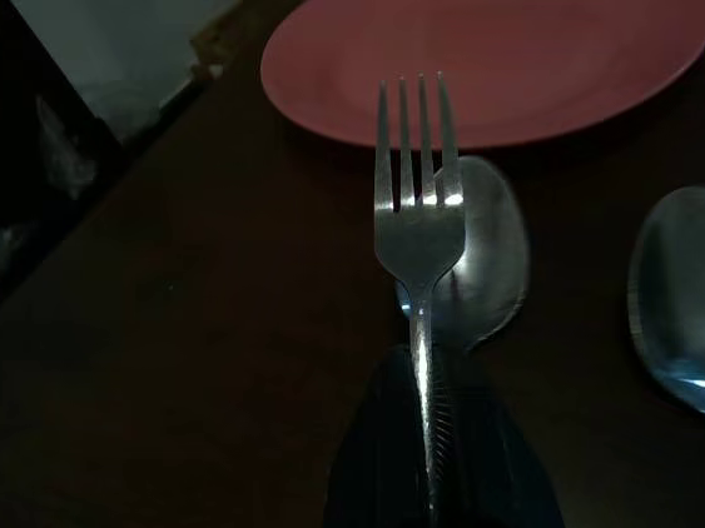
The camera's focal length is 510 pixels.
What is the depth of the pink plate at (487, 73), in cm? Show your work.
Physical span: about 17.7 cm
Edge pixels: (261, 73), (680, 73)
Apparent span = 680 - 261 = 419 px
Distance from the camera = focal length * physical span / apparent span = 510 * 17.7 / 419 = 21.5 cm
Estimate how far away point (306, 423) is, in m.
0.137
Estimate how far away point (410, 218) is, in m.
0.128
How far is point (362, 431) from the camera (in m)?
0.082
